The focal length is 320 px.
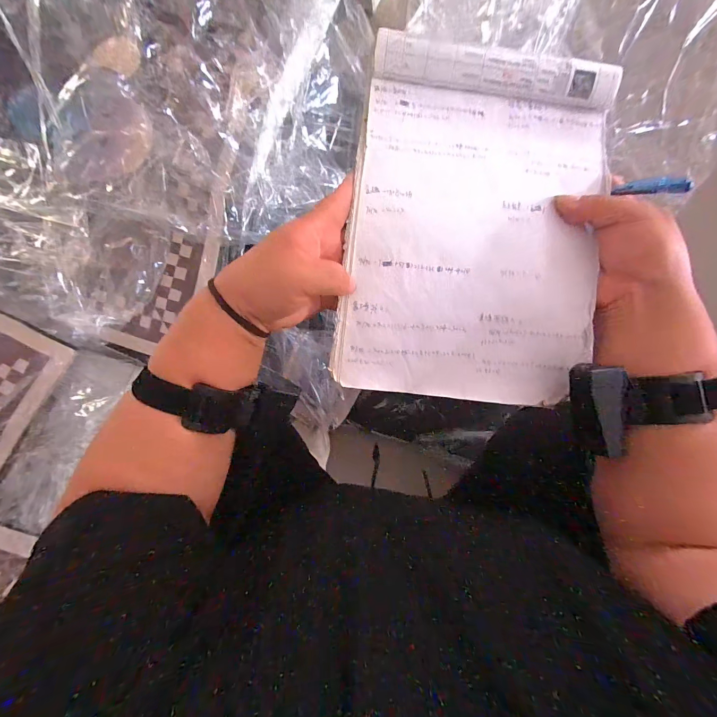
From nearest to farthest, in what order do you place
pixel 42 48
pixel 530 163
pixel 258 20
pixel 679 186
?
pixel 679 186 < pixel 530 163 < pixel 258 20 < pixel 42 48

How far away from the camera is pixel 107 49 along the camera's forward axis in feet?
1.624

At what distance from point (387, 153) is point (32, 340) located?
60.8cm

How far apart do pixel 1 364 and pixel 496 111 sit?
745 mm

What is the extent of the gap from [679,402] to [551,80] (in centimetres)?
28.0

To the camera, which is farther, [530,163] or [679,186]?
[530,163]

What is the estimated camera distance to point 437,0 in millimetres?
639

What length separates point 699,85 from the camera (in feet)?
1.975

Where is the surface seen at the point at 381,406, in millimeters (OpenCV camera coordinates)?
(48, 100, 684)

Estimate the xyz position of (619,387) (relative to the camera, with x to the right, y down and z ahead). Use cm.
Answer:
(19.6, 2.2, 24.4)

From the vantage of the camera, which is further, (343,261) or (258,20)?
(258,20)

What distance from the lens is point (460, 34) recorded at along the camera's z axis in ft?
2.110

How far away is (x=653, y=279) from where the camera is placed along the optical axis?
24.7cm

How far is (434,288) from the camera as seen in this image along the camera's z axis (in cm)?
26.9

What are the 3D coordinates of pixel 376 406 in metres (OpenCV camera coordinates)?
(0.039, 0.102, 0.686)

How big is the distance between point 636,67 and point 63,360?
1.186m

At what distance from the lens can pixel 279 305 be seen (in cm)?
23.1

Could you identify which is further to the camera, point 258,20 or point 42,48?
point 42,48

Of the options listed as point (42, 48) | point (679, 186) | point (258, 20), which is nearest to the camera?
point (679, 186)

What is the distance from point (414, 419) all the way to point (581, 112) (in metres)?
0.524

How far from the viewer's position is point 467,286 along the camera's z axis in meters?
0.269

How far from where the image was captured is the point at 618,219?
25.2cm

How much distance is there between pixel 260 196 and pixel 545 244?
18.28 inches
